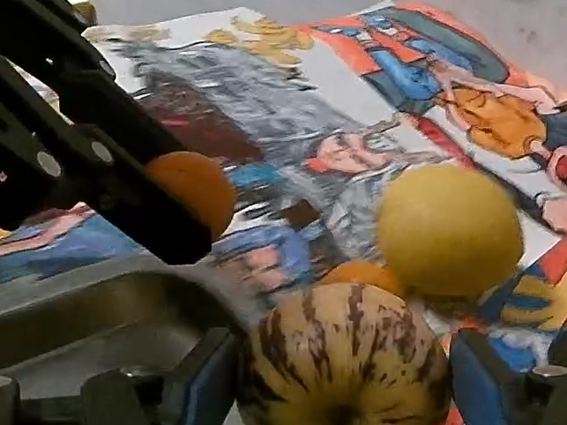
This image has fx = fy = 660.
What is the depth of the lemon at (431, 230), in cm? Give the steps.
Physical size ≈ 5.8 cm
Edge pixels: (376, 230), (521, 230)
Apparent size = 521 − 376 = 145 px
Depth = focal length × physical size ÷ apparent size = 660 × 5.8 ÷ 145 = 26.4 cm
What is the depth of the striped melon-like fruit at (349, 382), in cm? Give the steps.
Physical size ≈ 4.2 cm
Edge pixels: (239, 382), (450, 382)
Apparent size = 450 − 239 = 211 px
Depth = focal length × physical size ÷ apparent size = 660 × 4.2 ÷ 211 = 13.1 cm
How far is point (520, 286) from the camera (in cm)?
29.4
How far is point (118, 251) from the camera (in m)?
0.249
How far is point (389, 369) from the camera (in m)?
0.124
